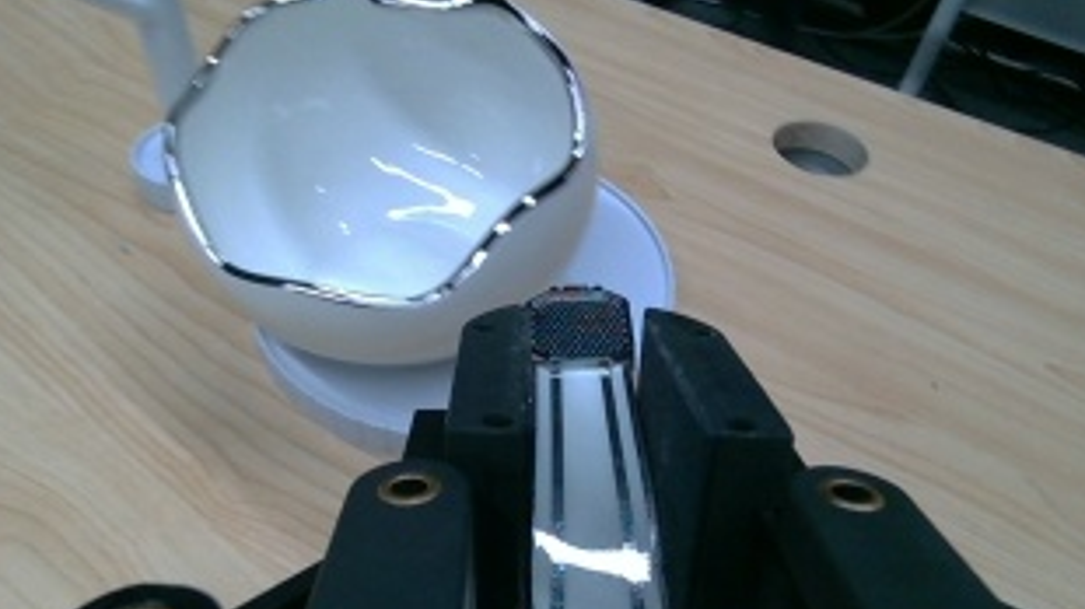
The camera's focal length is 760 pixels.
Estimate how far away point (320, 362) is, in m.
0.270
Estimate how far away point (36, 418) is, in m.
0.265
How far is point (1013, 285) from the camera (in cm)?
33.6
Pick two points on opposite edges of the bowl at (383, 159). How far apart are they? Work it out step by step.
True size ≈ 12.5 cm
Edge pixels: (218, 274), (550, 40)
Size in the image = √((550 − 218)² + (274 − 40)²) = 406 px
